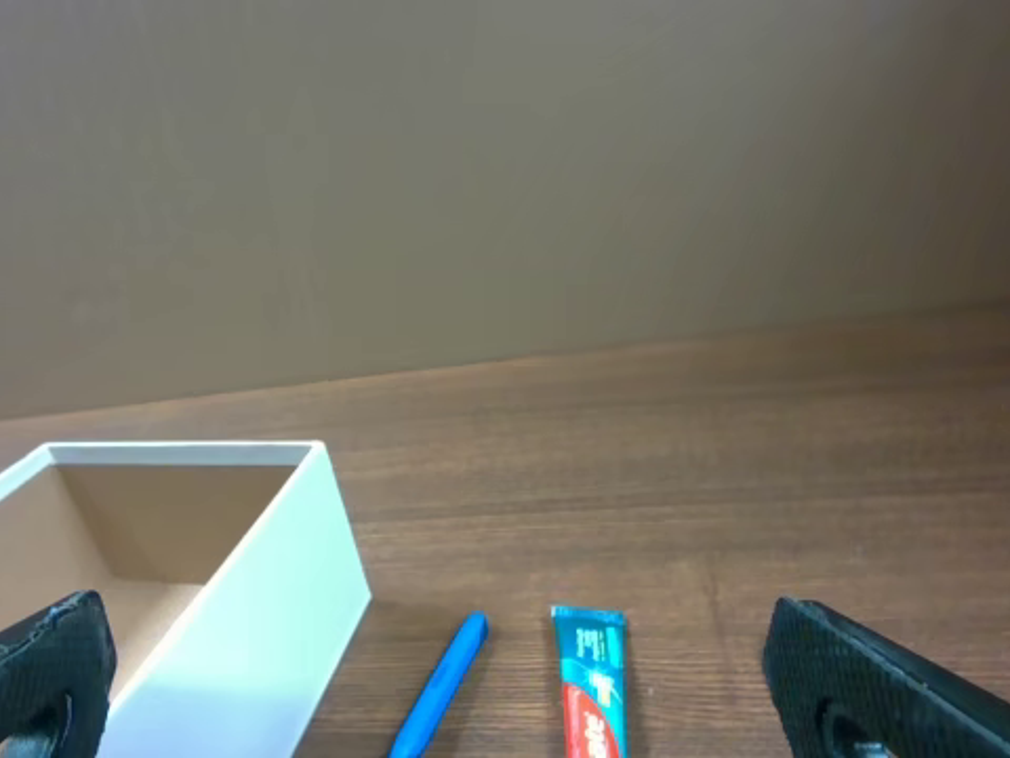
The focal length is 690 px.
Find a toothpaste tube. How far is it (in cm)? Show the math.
Position in the image: (592, 630)
Endpoints: (562, 682), (623, 681)
Size in pixels = √((623 − 562)² + (682 − 681)²) = 61 px
Real size ≈ 2.6 cm
Depth = focal length × real size / size in pixels = 690 × 2.6 / 61 = 29.4 cm
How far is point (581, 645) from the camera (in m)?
0.308
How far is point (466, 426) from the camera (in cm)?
53.2
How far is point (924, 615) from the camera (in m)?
0.303
